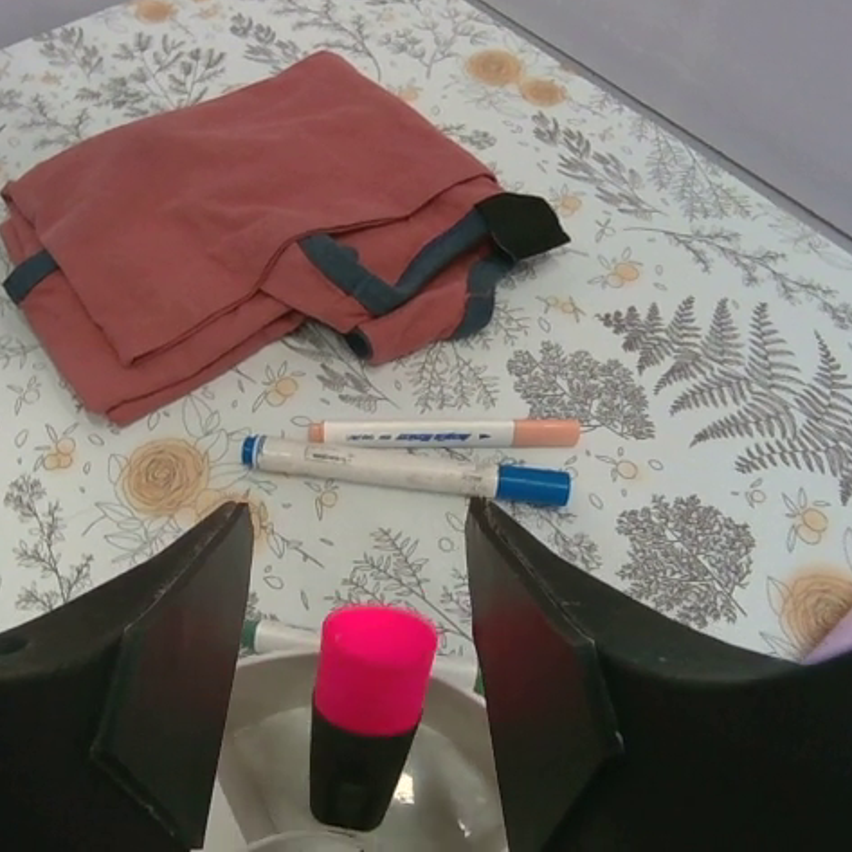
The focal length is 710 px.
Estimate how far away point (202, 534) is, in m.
0.121
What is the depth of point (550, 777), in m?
0.079
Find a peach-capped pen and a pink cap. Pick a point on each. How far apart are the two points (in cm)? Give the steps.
Peach-capped pen: pixel (445, 433), depth ≈ 32.0 cm
Pink cap: pixel (373, 681), depth ≈ 15.5 cm
Offset in the image plane ≈ 6.4 cm
Depth offset = 32.0 − 15.5 = 16.5 cm
Straight-line distance = √(offset in the image plane² + depth offset²) = √(6.4² + 16.5²) = 17.7 cm
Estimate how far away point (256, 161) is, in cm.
38.2
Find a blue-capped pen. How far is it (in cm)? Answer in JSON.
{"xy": [400, 471], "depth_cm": 30.8}
